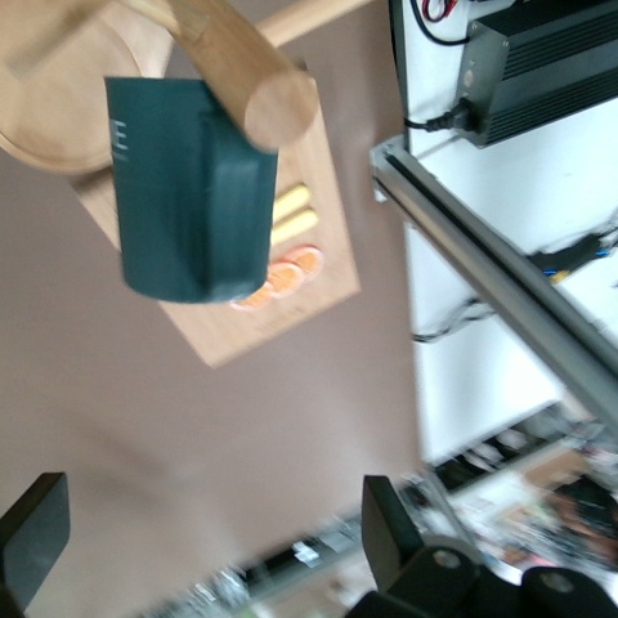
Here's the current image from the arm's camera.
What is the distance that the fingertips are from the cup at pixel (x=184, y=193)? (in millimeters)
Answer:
110
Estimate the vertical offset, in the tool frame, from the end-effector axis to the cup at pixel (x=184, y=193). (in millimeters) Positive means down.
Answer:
-105
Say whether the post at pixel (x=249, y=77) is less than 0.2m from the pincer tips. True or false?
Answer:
true
